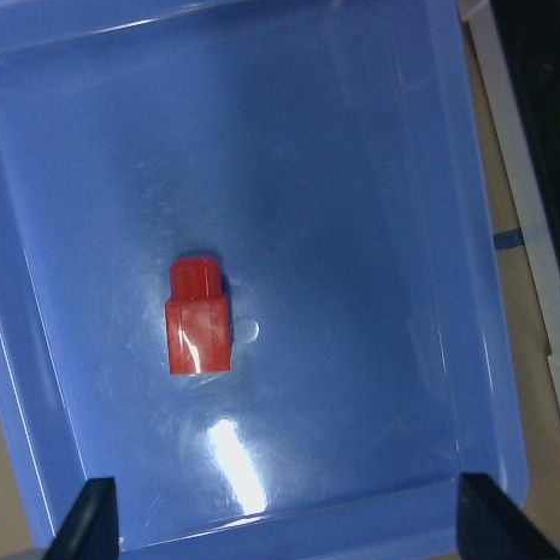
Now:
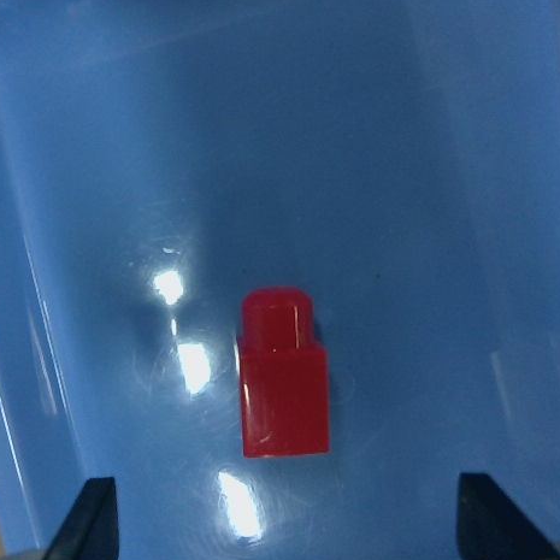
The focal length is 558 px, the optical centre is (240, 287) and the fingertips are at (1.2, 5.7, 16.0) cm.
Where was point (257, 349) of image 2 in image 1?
[177, 299]
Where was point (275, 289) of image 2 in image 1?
[192, 257]
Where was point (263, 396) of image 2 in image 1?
[181, 331]
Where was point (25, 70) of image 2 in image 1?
[20, 102]
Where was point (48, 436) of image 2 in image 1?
[41, 385]
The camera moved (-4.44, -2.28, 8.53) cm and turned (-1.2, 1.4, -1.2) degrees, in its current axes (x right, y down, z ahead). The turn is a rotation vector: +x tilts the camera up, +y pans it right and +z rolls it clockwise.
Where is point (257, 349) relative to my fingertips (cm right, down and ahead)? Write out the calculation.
In image 1: (177, 299)
Lens distortion: small
Corrected for the turn = (177, 299) rotated by (1.2, -1.4, 1.2) degrees = (163, 286)
Disparity in x = 163 - 257 = -94 px
Pixels from centre = 163 - 240 = -77 px
Depth = (focal length * move right - pixels from centre * move ahead) / disparity = (558 * (-4.44) - (-77) * 8.53) / (-94) = (-2477.52 - (-656.81)) / (-94) = -1820.71 / (-94) = 19.4 cm
Right of the camera = (x - centre x) * depth / focal length = (257 - 240) * 19.4 / 558 = 0.6 cm
Down from the camera = (y - centre y) * depth / focal length = (349 - 287) * 19.4 / 558 = 2.2 cm
From the fingertips = (right, down, depth) - fingertips = (0.6, 2.2, 19.4) - (1.2, 5.7, 16.0) = (-0.6, -3.5, 3.4) cm
Between the fingers? no
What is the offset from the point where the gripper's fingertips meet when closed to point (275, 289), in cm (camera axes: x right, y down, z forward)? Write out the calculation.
In image 1: (192, 257)
Lens distortion: small
Corrected for the turn = (192, 257) rotated by (1.2, -1.4, 1.2) degrees = (179, 244)
Disparity in x = 179 - 275 = -96 px
Pixels from centre = 179 - 240 = -61 px
Depth = (focal length * move right - pixels from centre * move ahead) / disparity = (558 * (-4.44) - (-61) * 8.53) / (-96) = (-2477.52 - (-520.33)) / (-96) = -1957.19 / (-96) = 20.4 cm
Right of the camera = (x - centre x) * depth / focal length = (275 - 240) * 20.4 / 558 = 1.3 cm
Down from the camera = (y - centre y) * depth / focal length = (289 - 287) * 20.4 / 558 = 0.1 cm
From the fingertips = (right, down, depth) - fingertips = (1.3, 0.1, 20.4) - (1.2, 5.7, 16.0) = (0.1, -5.6, 4.4) cm
Between the fingers? no
